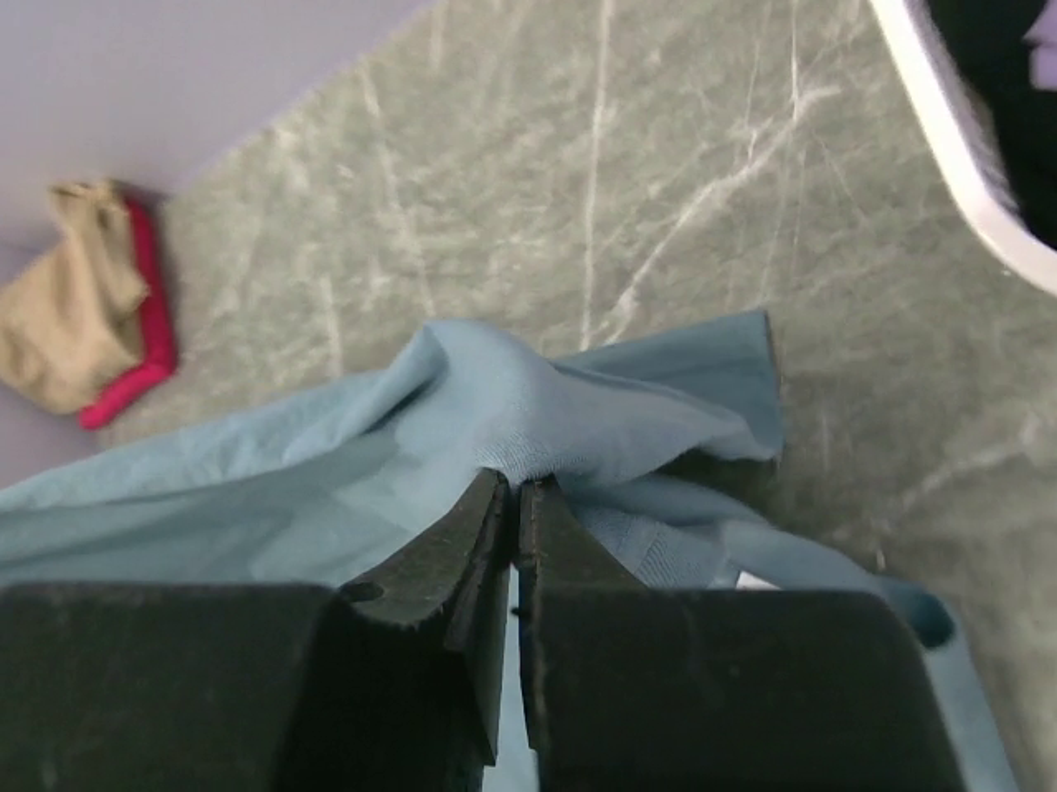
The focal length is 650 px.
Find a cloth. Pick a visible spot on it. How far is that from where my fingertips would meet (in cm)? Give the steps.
Where the fingertips would meet: at (517, 473), depth ≈ 14.9 cm
Cloth: at (71, 339), depth ≈ 70.0 cm
Ahead = object depth − fingertip depth = 70.0 − 14.9 = 55.1 cm
Right of the fingertips ≈ -50.6 cm
Down from the fingertips ≈ -7.8 cm
Straight-line distance = √(ahead² + right² + down²) = √(55.1² + (-50.6)² + (-7.8)²) = 75.2 cm
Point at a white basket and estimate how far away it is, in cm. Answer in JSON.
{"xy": [970, 165], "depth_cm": 20.9}
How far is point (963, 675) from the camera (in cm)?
26.4
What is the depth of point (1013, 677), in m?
0.27
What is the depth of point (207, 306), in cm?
65.6
